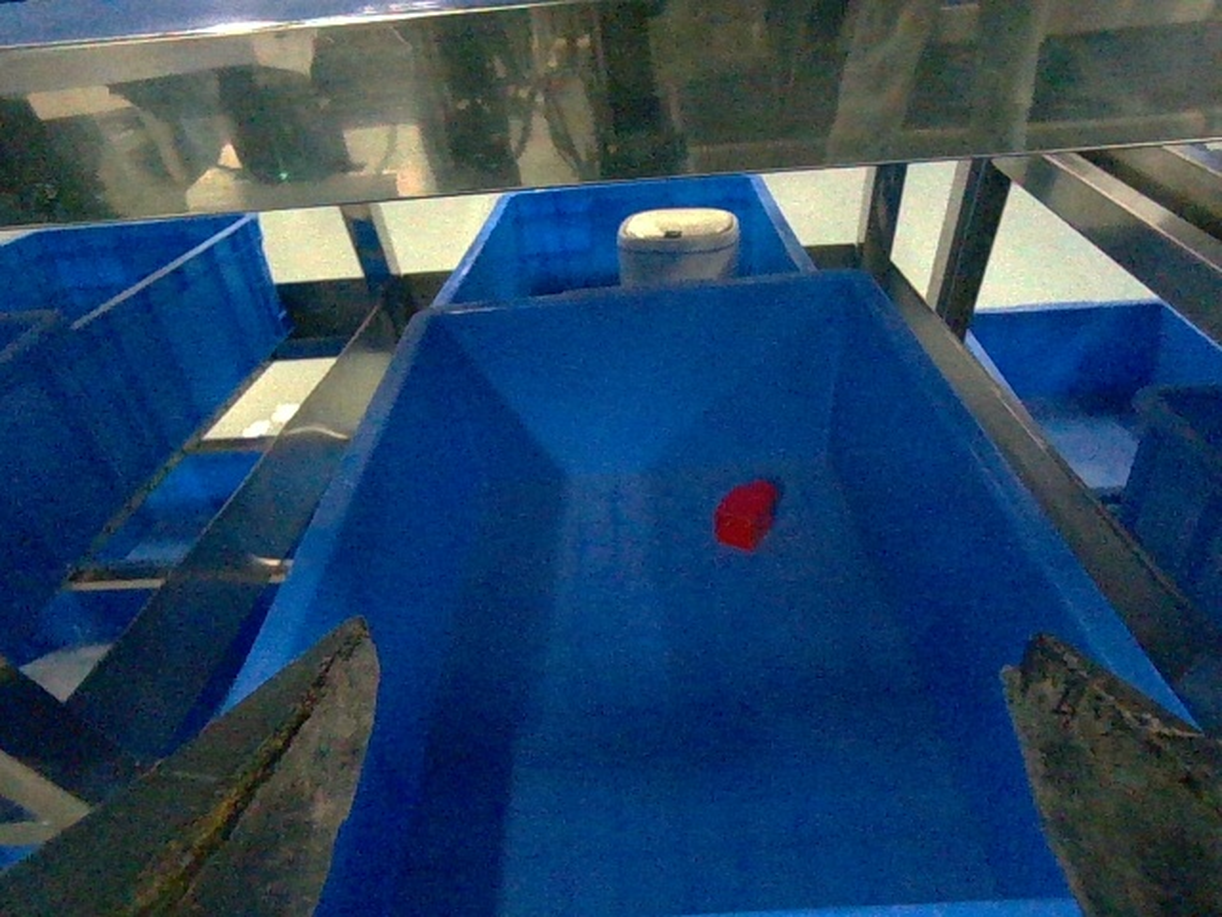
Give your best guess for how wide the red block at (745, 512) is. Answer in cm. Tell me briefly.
4.7 cm

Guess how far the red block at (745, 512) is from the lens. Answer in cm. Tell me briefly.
Depth: 58.6 cm.

